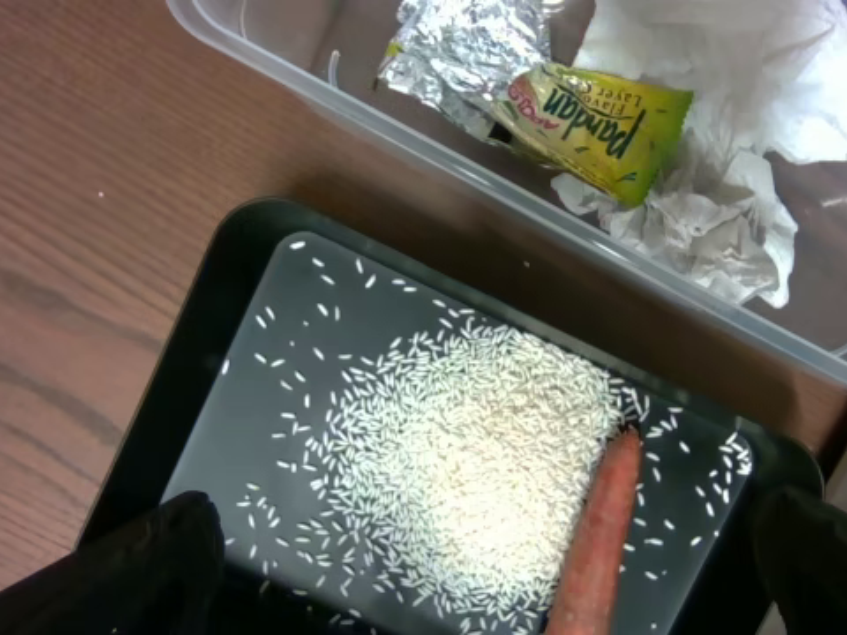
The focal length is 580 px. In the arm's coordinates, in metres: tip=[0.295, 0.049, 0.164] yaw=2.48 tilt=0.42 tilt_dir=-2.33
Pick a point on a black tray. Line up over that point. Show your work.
Black tray: pixel (184, 447)
Where the gripper would land: (465, 379)
Gap right in the image ≈ -0.129 m
Gap up in the image ≈ -0.032 m
Image right, in the arm's axes = (cos(yaw), sin(yaw)) = (cos(2.48), sin(2.48)) = (-0.789, 0.614)
Image up, in the arm's axes = (-sin(yaw), cos(yaw)) = (-0.614, -0.789)
Move = gap right × image right + gap up × image up = -0.129 × (-0.789, 0.614) + (-0.032) × (-0.614, -0.789) = (0.121, -0.054) m
Goal = tip + move = (0.295, 0.049) + (0.121, -0.054) = (0.416, -0.005) m
Distance to move = √(0.121² + (-0.054)²) = 0.133 m
Lined up already (within 0.02 m)? 0.133 ≥ 0.02, so no
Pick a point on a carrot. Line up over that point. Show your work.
Carrot: pixel (588, 582)
Where the gripper would land: (465, 379)
Gap right in the image ≈ 0.054 m
Gap up in the image ≈ -0.087 m
Image right, in the arm's axes = (cos(yaw), sin(yaw)) = (cos(2.48), sin(2.48)) = (-0.789, 0.614)
Image up, in the arm's axes = (-sin(yaw), cos(yaw)) = (-0.614, -0.789)
Move = gap right × image right + gap up × image up = 0.054 × (-0.789, 0.614) + (-0.087) × (-0.614, -0.789) = (0.011, 0.102) m
Goal = tip + move = (0.295, 0.049) + (0.011, 0.102) = (0.306, 0.151) m
Distance to move = √(0.011² + 0.102²) = 0.103 m
Lined up already (within 0.02 m)? 0.103 ≥ 0.02, so no
